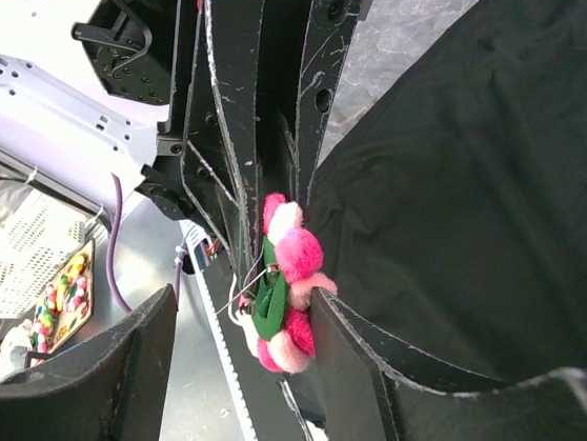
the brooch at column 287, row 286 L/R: right
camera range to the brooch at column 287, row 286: 14.7 centimetres
